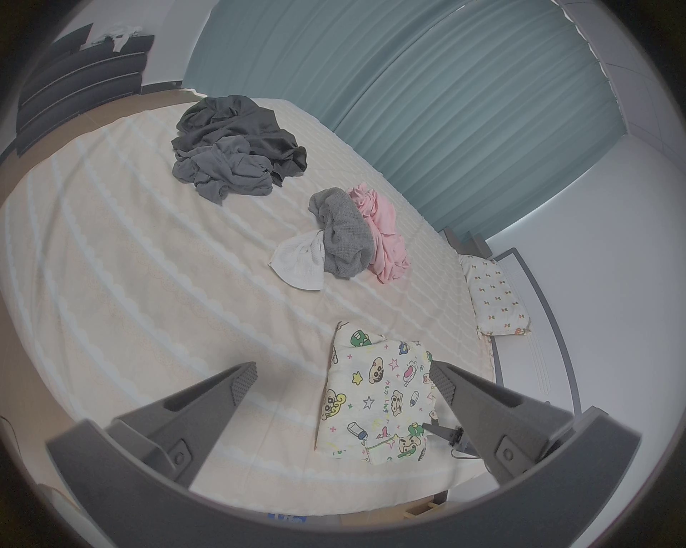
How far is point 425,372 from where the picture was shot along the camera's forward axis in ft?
1.26

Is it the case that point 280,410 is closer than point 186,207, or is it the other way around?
point 280,410

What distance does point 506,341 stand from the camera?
0.92 meters

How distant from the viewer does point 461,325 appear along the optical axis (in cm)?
74.4

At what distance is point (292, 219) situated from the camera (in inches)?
16.04

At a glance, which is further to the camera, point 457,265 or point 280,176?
point 457,265

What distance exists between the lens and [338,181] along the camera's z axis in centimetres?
65.3

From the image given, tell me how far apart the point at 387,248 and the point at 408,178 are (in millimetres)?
1215

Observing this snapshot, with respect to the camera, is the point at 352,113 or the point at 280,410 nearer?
the point at 280,410

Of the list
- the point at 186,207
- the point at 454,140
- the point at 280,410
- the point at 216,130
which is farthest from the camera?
the point at 454,140

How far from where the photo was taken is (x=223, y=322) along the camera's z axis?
0.23 meters

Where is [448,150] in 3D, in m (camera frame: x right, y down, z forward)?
(0.804, -0.935, 1.117)

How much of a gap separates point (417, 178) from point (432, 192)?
18.2cm

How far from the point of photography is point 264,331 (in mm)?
257

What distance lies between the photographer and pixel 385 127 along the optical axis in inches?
43.82

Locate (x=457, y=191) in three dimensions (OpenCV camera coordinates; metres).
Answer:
(0.970, -0.696, 1.318)

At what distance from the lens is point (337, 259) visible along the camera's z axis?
36.8 cm

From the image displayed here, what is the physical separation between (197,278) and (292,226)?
0.23 meters

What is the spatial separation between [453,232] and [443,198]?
0.41m

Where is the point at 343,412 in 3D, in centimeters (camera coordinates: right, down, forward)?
(0.2, 20.1, 23.0)

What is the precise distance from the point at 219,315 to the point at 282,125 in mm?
813

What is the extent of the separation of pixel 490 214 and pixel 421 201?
2.287 ft

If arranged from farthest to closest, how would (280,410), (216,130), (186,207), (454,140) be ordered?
1. (454,140)
2. (216,130)
3. (186,207)
4. (280,410)
